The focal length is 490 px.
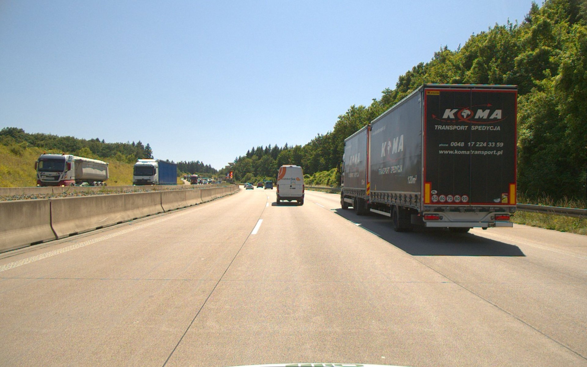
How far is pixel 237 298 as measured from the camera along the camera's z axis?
6691mm

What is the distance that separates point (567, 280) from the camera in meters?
8.25

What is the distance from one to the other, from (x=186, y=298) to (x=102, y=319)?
1260 mm

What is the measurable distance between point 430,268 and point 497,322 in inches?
141

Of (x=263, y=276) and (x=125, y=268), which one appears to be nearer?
(x=263, y=276)

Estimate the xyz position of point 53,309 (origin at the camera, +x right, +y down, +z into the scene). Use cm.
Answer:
(-296, 149, 597)

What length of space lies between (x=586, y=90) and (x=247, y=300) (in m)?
22.1

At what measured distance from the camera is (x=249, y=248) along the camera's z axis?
468 inches

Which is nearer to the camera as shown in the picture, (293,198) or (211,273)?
(211,273)

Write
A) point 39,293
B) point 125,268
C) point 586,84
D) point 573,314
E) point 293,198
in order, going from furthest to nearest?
point 293,198 > point 586,84 > point 125,268 > point 39,293 > point 573,314

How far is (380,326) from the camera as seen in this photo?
17.9ft

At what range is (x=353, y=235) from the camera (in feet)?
49.3

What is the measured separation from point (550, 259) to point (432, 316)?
6075 mm

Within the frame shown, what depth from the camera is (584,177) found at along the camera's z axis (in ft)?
71.1

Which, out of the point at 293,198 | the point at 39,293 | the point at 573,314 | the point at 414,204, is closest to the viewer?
the point at 573,314

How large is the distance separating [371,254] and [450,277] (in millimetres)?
2745

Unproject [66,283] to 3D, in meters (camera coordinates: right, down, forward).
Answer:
(-3.55, 1.51, 7.58)

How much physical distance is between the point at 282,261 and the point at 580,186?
64.8ft

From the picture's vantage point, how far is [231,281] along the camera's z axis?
7870mm

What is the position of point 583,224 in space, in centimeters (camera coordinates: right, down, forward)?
(984, 144, 1704)

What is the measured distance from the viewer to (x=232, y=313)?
232 inches

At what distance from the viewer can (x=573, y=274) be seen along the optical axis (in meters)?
8.87

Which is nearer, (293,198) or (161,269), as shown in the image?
(161,269)
